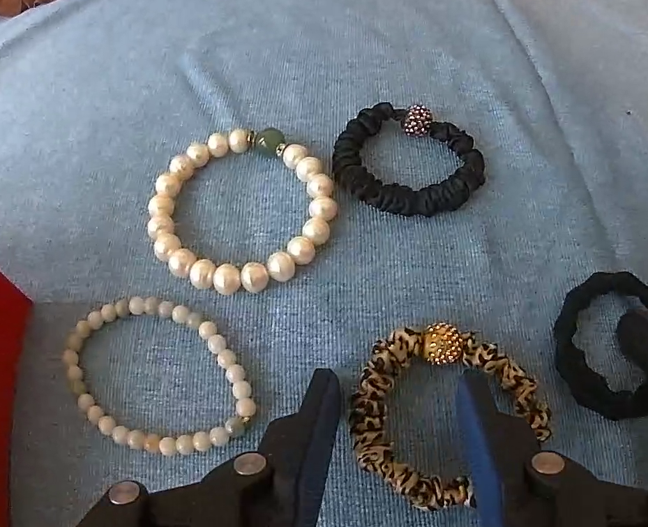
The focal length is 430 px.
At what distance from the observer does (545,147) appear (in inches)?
6.61

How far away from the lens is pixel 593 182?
159mm

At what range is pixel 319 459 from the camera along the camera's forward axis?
8.7 centimetres

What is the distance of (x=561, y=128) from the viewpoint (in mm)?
174

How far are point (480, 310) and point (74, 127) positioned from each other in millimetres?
201

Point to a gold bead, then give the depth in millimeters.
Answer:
(444, 343), 124 millimeters

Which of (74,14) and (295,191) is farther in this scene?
(74,14)

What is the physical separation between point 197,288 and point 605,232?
158 mm

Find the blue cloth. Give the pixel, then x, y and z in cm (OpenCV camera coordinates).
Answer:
(543, 117), at (10.3, -7.1, 17.8)

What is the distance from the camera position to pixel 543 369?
12.4cm

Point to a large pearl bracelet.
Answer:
(243,215)

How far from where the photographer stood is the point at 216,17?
0.220m

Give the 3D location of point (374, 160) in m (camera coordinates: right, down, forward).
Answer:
(0.019, -0.040, 0.164)

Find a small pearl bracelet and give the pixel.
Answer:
(160,375)

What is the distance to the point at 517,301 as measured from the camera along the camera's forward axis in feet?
0.445

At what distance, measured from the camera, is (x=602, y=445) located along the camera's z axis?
0.110 metres

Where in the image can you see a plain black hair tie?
[613,347]

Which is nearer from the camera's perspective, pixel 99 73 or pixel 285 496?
pixel 285 496

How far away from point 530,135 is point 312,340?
0.434 ft

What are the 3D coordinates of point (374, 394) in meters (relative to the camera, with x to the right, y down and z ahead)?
(0.014, 0.037, 0.118)

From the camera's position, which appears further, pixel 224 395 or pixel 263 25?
pixel 263 25

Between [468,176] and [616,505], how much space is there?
126 millimetres
